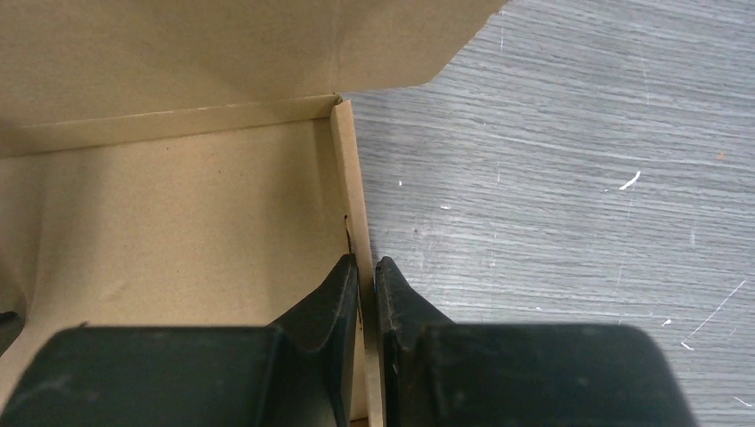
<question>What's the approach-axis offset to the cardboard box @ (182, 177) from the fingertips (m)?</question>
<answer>about 0.022 m</answer>
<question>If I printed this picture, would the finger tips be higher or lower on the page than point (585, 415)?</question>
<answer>higher</answer>
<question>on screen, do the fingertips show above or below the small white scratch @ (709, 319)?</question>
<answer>above</answer>
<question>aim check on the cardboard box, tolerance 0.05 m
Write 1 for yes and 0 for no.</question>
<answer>0</answer>
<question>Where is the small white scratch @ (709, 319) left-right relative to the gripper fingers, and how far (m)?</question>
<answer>right 0.167 m</answer>
